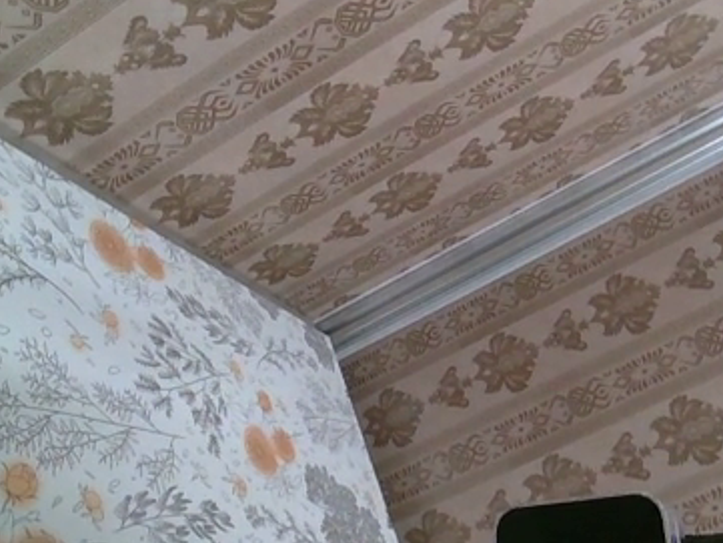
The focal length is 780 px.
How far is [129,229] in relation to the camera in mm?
575

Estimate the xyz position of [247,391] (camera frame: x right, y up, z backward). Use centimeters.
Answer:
(-8.8, -9.4, -61.0)

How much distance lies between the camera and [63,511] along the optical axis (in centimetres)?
37.8

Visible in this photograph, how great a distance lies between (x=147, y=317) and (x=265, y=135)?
0.174 metres

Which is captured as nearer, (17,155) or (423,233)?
(17,155)

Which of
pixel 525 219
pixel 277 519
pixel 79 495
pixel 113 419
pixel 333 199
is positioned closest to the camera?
pixel 79 495

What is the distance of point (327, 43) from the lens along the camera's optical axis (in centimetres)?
56.0

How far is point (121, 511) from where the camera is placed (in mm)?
414

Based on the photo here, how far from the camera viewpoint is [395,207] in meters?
0.751

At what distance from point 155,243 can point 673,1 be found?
454mm

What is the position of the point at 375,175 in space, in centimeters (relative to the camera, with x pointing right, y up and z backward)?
(1.3, 8.4, -70.0)

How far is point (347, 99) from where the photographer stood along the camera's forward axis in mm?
614

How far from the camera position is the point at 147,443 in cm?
46.4

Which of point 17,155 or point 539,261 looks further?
point 539,261

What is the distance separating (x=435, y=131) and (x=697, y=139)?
0.958ft

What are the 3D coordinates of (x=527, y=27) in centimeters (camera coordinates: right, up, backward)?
(12.8, 18.7, -60.4)

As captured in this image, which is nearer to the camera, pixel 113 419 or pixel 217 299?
pixel 113 419

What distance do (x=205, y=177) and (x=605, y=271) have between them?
41.3cm

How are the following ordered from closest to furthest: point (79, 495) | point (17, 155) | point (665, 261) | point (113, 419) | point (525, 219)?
point (79, 495), point (113, 419), point (17, 155), point (665, 261), point (525, 219)

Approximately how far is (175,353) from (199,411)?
0.043 m

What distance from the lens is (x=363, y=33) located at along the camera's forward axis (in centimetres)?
56.3

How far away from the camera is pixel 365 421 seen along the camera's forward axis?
2.783ft

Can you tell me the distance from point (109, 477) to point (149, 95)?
266 millimetres
